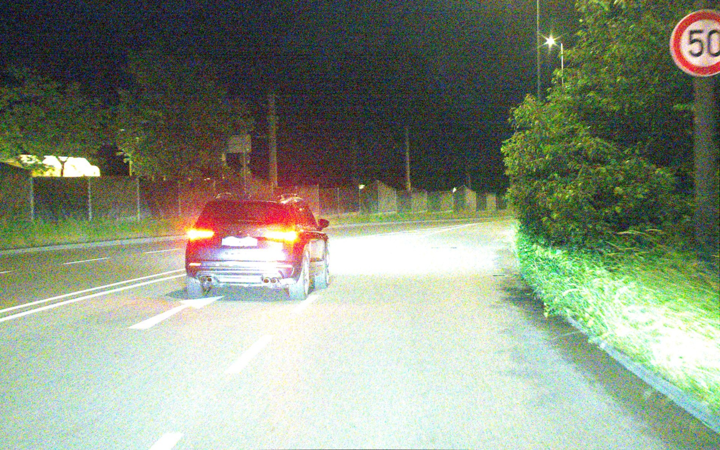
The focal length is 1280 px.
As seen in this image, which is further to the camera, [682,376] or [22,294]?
[22,294]

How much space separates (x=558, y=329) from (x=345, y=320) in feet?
8.84

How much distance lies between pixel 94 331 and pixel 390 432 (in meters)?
6.82

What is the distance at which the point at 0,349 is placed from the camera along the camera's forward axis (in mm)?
12772

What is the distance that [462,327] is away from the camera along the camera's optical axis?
15687mm

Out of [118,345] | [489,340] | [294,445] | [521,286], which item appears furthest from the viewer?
[521,286]

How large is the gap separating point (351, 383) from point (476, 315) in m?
6.88

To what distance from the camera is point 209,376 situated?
11.1 meters

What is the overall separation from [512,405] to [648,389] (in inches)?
60.6

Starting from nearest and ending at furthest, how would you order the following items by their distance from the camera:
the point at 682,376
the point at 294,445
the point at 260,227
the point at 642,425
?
1. the point at 294,445
2. the point at 642,425
3. the point at 682,376
4. the point at 260,227

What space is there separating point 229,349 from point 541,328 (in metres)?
4.46

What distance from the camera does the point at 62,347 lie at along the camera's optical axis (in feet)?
42.4

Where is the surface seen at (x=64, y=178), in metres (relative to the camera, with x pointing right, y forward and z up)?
(-9.58, 41.97, 1.35)

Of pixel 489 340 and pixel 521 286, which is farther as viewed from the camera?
pixel 521 286

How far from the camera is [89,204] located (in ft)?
143

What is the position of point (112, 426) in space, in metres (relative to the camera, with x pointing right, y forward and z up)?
(-1.63, 8.57, -1.37)

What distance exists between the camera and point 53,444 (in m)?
7.92

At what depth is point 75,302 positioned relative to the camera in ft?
59.2

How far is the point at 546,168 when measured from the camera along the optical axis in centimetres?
1787

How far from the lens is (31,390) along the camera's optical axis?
10114mm

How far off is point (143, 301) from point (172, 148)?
3152 cm

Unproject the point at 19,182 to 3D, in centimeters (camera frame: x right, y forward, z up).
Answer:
(-1033, 3925, 115)
